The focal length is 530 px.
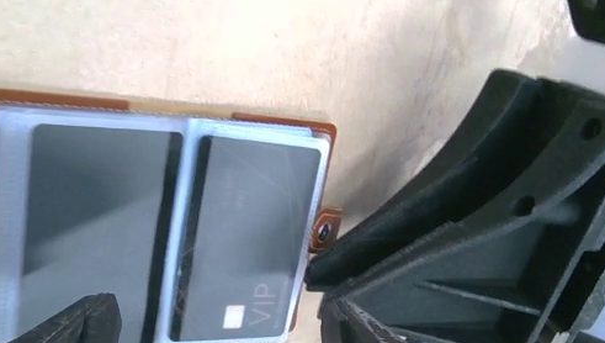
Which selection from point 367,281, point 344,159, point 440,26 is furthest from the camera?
point 440,26

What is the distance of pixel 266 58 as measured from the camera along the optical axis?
22.0 centimetres

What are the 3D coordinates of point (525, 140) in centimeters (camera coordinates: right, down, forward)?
(9.2, -1.2, 23.3)

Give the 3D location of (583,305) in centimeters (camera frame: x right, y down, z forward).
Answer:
(10.7, 5.2, 21.0)

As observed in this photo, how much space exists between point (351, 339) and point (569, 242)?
0.124 metres

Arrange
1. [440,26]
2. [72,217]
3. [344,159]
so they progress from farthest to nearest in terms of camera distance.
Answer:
[440,26] → [344,159] → [72,217]

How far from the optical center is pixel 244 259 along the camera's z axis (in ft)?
0.711

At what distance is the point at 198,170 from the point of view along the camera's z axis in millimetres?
193

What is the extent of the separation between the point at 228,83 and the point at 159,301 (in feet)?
0.291

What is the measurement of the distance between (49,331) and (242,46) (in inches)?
5.45

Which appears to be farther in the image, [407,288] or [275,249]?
[275,249]

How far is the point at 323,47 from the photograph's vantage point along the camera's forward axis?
0.240 meters

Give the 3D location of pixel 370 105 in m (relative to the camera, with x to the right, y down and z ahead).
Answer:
(0.032, -0.032, 0.271)

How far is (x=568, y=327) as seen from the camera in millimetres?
212

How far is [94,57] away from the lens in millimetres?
170

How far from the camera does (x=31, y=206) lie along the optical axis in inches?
5.97

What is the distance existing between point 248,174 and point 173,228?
0.119 ft

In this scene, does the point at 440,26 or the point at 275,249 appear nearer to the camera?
the point at 275,249

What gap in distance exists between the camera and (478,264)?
0.676ft

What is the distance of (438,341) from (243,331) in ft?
0.263

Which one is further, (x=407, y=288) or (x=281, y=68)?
(x=281, y=68)

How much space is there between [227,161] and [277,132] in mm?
24

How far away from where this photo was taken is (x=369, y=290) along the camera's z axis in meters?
0.197
